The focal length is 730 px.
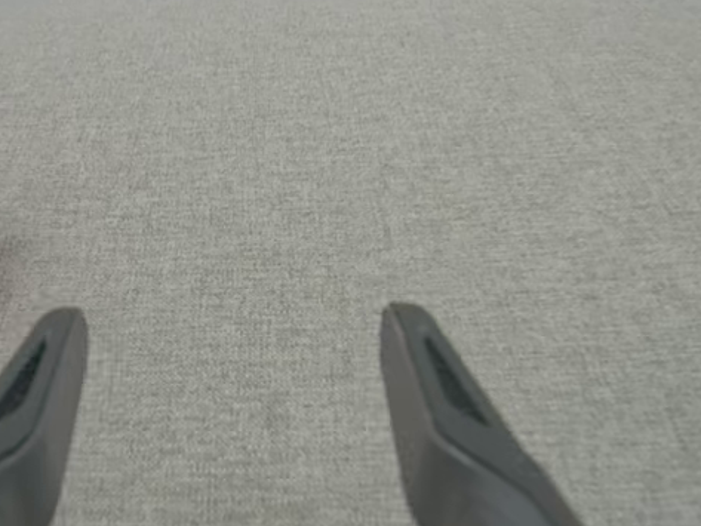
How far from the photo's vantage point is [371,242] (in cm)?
19.6

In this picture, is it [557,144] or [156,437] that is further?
[557,144]

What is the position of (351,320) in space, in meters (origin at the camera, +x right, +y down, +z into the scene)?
(0.000, 0.013, 0.177)

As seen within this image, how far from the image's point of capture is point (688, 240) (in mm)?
201

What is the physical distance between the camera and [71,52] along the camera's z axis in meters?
0.280

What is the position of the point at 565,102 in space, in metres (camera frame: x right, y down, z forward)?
(0.068, -0.052, 0.248)

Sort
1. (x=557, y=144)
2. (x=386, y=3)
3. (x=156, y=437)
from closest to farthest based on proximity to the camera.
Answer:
(x=156, y=437)
(x=557, y=144)
(x=386, y=3)

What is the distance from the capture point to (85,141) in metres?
0.226

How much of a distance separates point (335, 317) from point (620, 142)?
110 mm

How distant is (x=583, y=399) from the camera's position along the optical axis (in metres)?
0.166

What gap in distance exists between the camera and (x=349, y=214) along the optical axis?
0.668 feet

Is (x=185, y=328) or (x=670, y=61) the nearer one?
(x=185, y=328)

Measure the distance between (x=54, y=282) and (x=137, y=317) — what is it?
0.027 meters

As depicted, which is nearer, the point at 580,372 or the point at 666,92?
the point at 580,372

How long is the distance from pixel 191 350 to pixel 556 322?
8.4cm

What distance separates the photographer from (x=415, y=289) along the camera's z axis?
18.5 cm

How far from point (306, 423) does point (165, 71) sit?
16.1 cm

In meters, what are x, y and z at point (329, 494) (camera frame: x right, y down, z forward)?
(-0.005, 0.044, 0.147)

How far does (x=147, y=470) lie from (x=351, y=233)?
0.270ft

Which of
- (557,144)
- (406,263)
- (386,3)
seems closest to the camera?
(406,263)

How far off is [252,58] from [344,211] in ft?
0.325

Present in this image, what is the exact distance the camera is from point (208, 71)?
264 millimetres

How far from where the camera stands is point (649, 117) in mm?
241
